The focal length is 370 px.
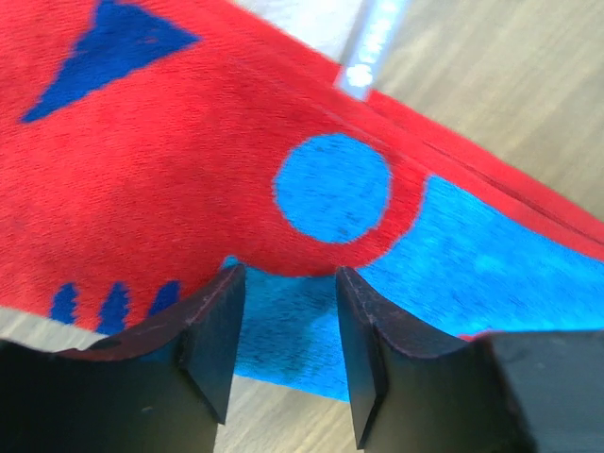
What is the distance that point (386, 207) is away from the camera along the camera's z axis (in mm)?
156

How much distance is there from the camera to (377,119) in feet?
0.483

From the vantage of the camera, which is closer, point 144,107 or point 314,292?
point 144,107

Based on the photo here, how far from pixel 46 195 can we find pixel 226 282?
7.3 cm

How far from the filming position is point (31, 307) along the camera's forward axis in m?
0.138

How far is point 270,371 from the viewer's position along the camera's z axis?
165mm

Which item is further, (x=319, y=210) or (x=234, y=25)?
(x=319, y=210)

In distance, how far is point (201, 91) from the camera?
0.132 metres

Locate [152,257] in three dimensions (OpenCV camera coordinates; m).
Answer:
(-0.059, 0.010, 0.143)

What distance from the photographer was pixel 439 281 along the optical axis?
169mm

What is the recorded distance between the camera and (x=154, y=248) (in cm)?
14.3

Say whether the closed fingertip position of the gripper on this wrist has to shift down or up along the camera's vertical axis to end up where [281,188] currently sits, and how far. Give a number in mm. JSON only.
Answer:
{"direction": "up", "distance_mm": 33}

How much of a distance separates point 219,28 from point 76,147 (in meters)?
0.065

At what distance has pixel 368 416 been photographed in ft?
0.271

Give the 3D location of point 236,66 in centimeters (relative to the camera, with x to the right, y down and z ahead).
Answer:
(-2.5, -6.0, 13.3)

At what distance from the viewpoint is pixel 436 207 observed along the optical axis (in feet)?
0.527

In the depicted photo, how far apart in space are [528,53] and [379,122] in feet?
0.241

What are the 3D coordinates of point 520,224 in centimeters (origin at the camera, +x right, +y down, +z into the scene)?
(10.2, -0.4, 17.2)

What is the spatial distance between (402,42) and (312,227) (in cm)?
8.1

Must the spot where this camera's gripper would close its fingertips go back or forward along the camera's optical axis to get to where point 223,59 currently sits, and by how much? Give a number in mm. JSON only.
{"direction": "back", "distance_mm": 18}

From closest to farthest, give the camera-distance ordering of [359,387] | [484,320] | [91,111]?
[359,387]
[91,111]
[484,320]

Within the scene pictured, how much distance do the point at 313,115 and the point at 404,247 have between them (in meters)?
0.069

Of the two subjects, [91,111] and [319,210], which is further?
[319,210]

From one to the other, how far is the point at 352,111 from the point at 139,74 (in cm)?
7.9

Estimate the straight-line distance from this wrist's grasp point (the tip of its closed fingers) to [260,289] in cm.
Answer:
1.6

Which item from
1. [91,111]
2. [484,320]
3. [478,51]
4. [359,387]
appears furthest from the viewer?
[484,320]

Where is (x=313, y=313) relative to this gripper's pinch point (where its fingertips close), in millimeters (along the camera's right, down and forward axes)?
(10, 20, 12)
